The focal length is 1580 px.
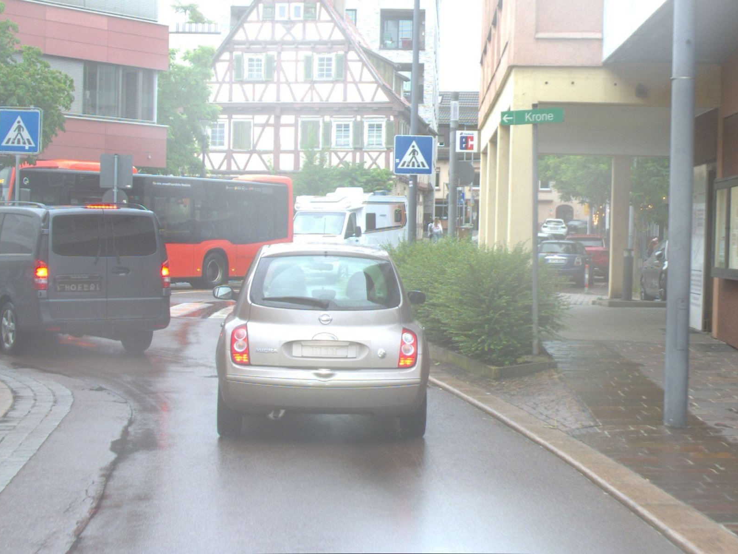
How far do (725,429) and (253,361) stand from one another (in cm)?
374

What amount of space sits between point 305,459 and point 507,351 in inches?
223

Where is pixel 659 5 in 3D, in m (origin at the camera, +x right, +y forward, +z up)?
(2.98, 16.19, 2.76)

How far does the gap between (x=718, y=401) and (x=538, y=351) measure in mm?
3115

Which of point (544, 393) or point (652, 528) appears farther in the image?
point (544, 393)

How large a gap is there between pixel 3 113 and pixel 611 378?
57.2ft

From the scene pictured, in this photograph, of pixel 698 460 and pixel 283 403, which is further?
pixel 283 403

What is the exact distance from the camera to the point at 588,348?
19.1 m

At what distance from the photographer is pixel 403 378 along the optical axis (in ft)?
38.6

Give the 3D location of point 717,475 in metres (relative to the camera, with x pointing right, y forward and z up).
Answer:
(2.26, 10.28, -1.28)

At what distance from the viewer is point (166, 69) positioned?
1849 inches

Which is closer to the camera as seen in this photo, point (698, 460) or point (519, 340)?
point (698, 460)

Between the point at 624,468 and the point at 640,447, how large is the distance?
1.04 m

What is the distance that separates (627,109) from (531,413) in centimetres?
807

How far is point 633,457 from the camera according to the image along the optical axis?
11268mm

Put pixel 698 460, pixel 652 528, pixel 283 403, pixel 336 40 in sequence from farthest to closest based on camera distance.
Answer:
pixel 336 40, pixel 283 403, pixel 698 460, pixel 652 528

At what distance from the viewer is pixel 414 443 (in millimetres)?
11781

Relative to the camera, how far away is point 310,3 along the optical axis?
70154 millimetres

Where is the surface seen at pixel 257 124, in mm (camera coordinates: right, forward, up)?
(-5021, 71065, 6778)

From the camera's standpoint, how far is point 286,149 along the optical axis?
232 ft

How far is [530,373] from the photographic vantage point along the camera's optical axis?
1660 centimetres

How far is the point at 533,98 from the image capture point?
20.2m

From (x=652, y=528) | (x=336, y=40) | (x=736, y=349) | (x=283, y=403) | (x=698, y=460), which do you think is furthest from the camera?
(x=336, y=40)
